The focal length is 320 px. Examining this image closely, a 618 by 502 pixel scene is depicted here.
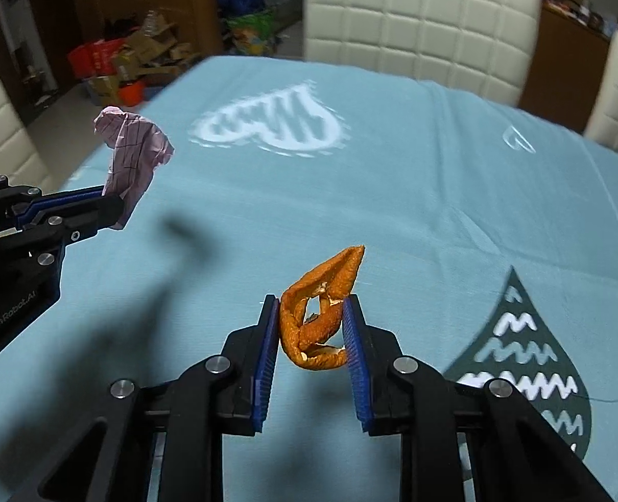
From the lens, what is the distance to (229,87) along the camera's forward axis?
1.222ft

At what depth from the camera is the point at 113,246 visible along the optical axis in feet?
0.746

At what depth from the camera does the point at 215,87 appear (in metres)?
0.375

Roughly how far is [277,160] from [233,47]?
8.008 ft

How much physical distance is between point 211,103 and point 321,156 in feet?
0.573

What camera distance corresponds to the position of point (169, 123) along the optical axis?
12.93 inches

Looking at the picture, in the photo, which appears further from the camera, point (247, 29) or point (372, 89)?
point (247, 29)

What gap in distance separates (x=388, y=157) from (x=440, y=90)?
187mm

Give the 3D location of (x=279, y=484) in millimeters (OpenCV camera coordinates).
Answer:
(-16, 128, 137)

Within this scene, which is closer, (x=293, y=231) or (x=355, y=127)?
(x=293, y=231)

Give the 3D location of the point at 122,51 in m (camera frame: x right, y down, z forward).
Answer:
(-1.309, -1.365, 1.580)

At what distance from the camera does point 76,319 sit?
0.619 feet

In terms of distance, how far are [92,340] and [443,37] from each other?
595 millimetres

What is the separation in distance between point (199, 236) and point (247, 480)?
174 millimetres

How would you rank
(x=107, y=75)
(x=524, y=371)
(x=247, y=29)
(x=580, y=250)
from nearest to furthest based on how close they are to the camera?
1. (x=524, y=371)
2. (x=580, y=250)
3. (x=107, y=75)
4. (x=247, y=29)

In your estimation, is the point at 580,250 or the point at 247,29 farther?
the point at 247,29

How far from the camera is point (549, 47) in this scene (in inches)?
13.81

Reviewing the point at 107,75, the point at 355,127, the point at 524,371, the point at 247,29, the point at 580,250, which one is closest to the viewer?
the point at 524,371

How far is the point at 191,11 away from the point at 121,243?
2104 mm

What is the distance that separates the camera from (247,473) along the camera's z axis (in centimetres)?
14.0

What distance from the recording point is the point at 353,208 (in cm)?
24.4

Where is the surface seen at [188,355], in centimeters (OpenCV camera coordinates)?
(-7.5, 6.6, 18.0)

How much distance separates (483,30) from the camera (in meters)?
0.352
